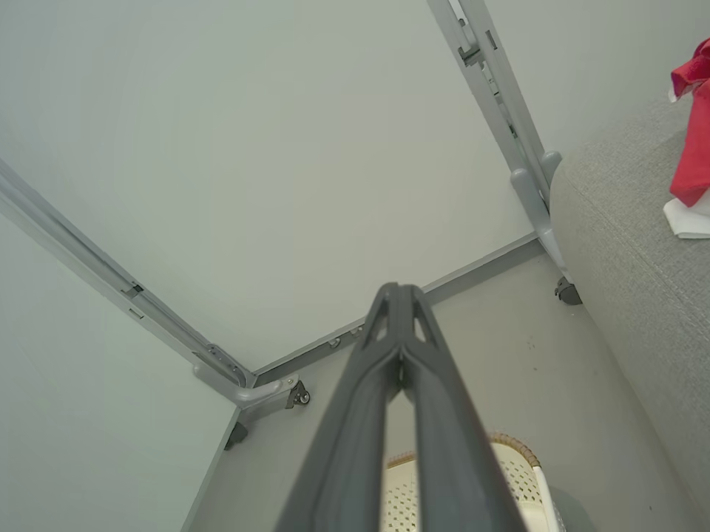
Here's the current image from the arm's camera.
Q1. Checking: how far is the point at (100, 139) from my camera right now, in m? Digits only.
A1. 0.82

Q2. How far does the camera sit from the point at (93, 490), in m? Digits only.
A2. 0.71

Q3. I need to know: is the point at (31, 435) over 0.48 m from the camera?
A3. Yes.

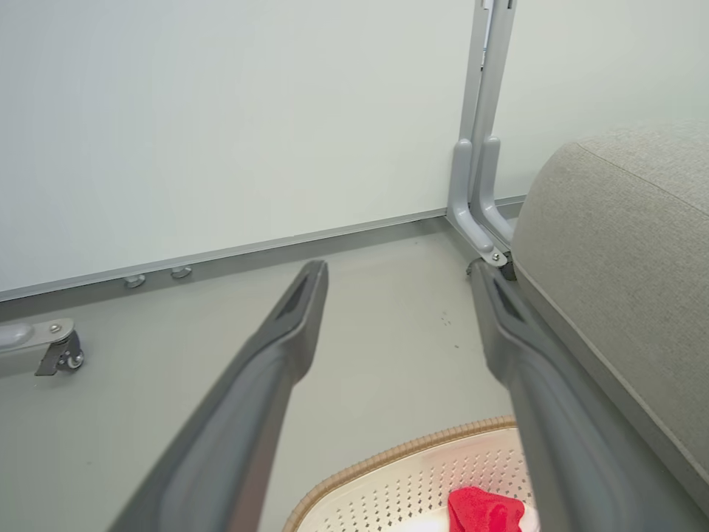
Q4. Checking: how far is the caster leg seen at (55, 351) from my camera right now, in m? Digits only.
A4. 0.58

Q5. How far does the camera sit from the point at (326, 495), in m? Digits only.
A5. 0.32

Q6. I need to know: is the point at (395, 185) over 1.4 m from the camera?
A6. No.

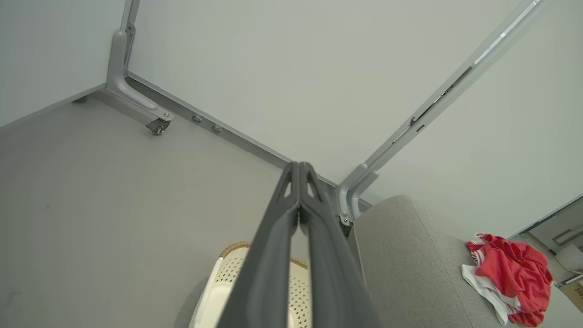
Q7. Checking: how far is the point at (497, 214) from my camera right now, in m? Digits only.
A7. 1.08

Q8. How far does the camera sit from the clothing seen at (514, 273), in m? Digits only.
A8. 0.45

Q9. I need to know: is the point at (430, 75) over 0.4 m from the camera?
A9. Yes.

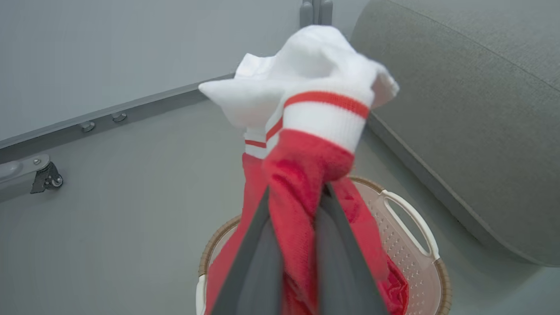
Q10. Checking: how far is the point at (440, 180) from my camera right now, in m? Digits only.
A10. 0.42

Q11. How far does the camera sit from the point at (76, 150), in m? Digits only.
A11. 0.66

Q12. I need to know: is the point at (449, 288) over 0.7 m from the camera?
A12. No.

